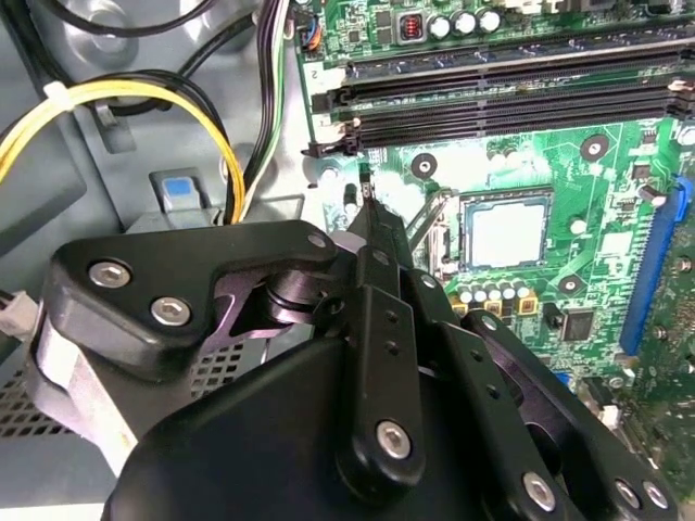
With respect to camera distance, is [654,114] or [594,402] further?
[594,402]

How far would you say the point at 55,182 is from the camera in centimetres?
18.4

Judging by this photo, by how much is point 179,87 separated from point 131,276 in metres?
0.088

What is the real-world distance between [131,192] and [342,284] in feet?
0.499

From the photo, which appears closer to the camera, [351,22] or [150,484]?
[150,484]

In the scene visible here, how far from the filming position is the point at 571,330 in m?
0.243

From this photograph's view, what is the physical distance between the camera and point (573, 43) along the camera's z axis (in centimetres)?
15.6

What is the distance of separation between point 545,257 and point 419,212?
71 mm

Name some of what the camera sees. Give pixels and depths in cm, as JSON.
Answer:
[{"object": "cpu", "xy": [505, 231], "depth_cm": 20.7}]

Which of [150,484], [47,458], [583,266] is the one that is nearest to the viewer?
[150,484]

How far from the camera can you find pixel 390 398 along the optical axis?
0.072 meters

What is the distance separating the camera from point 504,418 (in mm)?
80

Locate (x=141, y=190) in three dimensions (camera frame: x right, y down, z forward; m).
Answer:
(-0.103, -0.034, 0.216)

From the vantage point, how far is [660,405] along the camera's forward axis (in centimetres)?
22.0

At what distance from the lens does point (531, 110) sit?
177 millimetres

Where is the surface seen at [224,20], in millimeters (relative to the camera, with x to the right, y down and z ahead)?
(-50, -98, 176)

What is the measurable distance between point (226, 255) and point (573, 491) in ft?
0.285

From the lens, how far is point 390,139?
18.6cm
